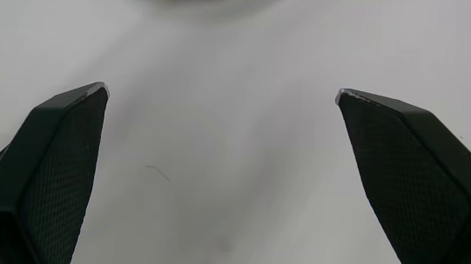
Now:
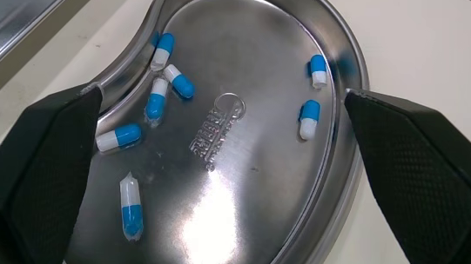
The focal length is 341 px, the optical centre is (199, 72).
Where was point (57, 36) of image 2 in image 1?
out of view
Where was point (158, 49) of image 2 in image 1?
out of view
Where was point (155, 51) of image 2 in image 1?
out of view
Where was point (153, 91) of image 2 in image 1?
out of view
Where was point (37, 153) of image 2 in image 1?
on the gripper
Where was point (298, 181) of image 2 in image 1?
out of view
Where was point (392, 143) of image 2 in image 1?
on the gripper
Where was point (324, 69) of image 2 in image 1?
out of view
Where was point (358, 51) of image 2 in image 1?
out of view
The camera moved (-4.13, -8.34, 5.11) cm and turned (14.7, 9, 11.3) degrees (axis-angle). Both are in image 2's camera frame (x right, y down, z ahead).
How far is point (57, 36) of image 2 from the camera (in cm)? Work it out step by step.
Same point in image 1: out of view, so can't triangulate
Depth by eye ≈ 17.7 cm
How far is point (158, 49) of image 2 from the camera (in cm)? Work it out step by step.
Same point in image 1: out of view, so can't triangulate
Depth by eye ≈ 16.8 cm
